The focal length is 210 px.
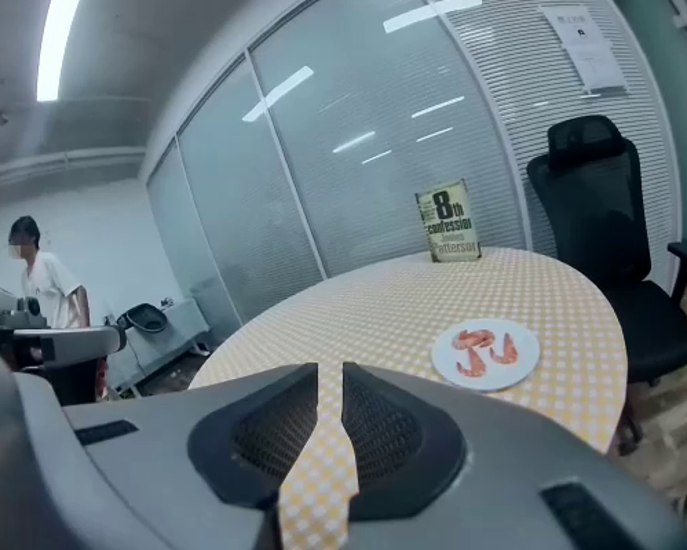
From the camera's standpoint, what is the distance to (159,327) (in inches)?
61.44

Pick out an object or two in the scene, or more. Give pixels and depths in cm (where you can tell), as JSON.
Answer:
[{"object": "black office chair", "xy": [598, 229]}, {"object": "book", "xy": [445, 226], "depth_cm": 62.2}, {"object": "round yellow-checked table", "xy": [398, 305], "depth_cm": 51.3}]

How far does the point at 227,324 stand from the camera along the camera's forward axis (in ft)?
6.307

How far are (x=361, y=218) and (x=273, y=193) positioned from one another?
58.6cm

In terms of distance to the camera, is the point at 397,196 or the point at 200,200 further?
the point at 200,200

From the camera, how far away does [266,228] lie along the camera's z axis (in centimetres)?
129.6

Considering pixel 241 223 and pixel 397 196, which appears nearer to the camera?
pixel 397 196

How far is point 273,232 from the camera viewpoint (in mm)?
1284

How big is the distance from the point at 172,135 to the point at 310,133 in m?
1.569

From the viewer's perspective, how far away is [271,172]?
1.134 metres

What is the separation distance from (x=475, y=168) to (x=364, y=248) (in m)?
0.657

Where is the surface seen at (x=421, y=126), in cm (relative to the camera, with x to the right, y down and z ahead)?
(36.1, -65.6, 77.5)

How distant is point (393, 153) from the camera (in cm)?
87.0

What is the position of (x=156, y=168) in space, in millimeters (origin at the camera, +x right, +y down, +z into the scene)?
(-2072, -1162, 1621)

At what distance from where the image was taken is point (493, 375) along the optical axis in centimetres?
21.7

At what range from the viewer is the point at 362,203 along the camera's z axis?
101.3 centimetres

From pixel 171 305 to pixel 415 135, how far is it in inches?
109.14

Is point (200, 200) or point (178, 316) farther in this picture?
point (178, 316)
